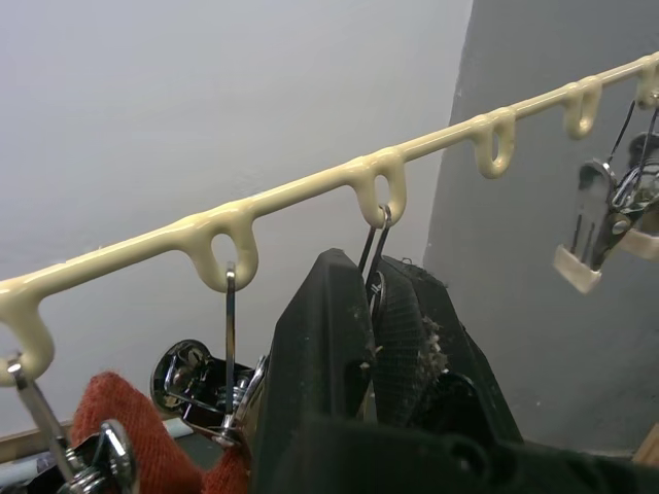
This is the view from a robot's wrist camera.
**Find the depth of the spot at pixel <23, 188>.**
The camera is 56.6 cm from the spot at pixel <23, 188>.

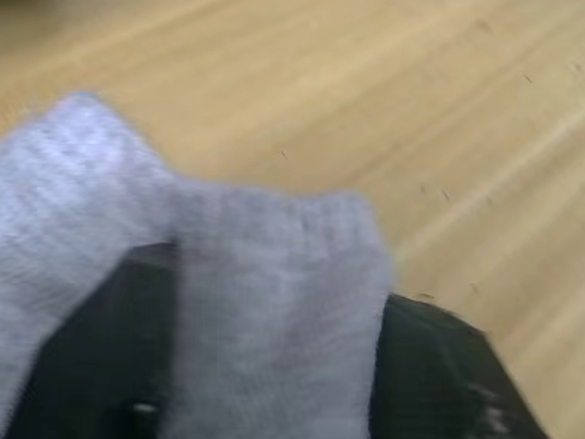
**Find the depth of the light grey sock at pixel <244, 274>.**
The camera is 10.2 cm from the light grey sock at pixel <244, 274>.

